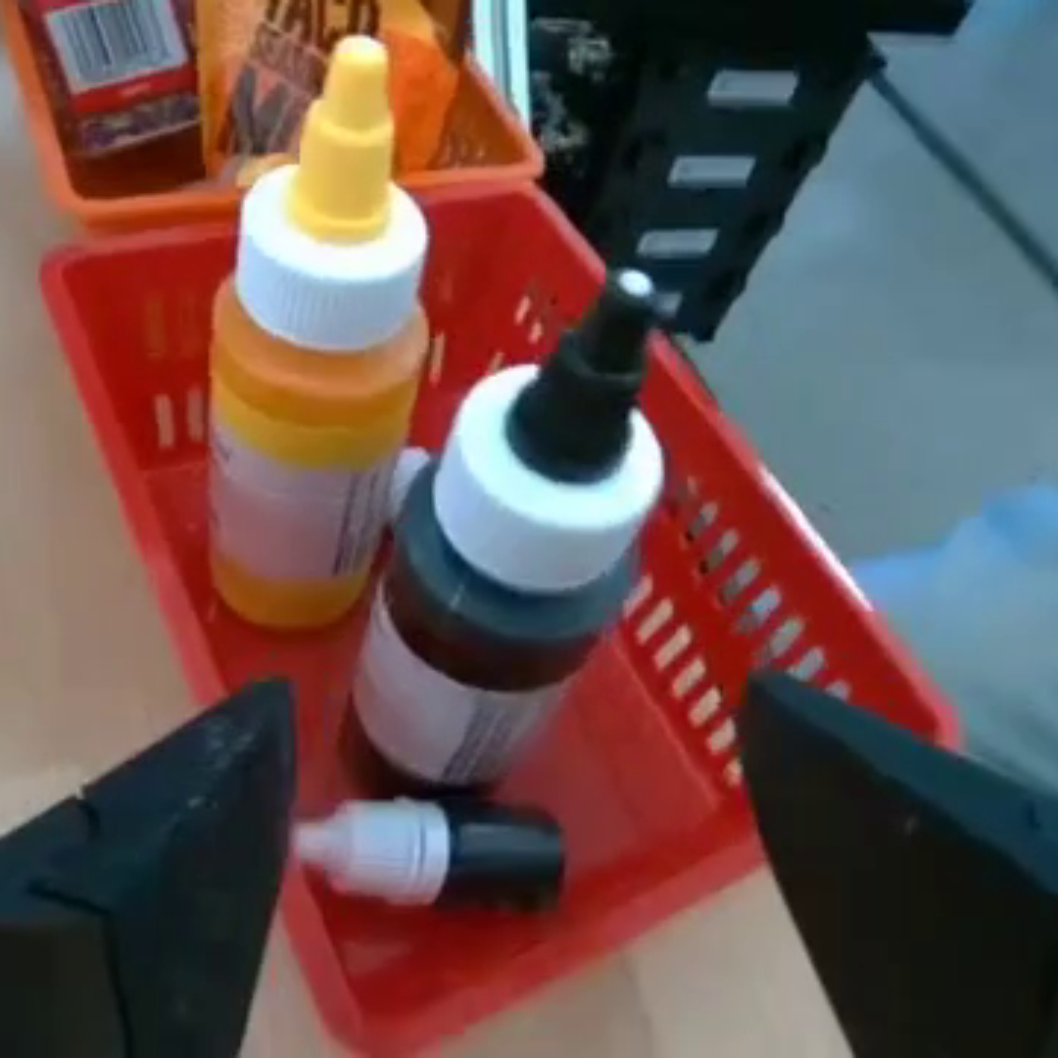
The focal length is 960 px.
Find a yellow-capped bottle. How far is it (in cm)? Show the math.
Location: (310, 368)
Edge pixels: (213, 331), (427, 335)
Span in pixels = √((427 − 213)² + (335 − 331)²) = 214 px
Actual span ≈ 3.3 cm
Distance = focal length × actual span / span in pixels = 960 × 3.3 / 214 = 14.8 cm
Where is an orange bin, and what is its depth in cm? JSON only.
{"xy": [248, 104], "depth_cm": 22.8}
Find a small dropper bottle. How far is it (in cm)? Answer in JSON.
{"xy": [433, 853], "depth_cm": 15.9}
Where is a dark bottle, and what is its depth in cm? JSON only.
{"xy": [506, 574], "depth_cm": 12.2}
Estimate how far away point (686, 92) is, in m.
0.424
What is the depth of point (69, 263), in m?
0.178
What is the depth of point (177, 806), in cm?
7.2
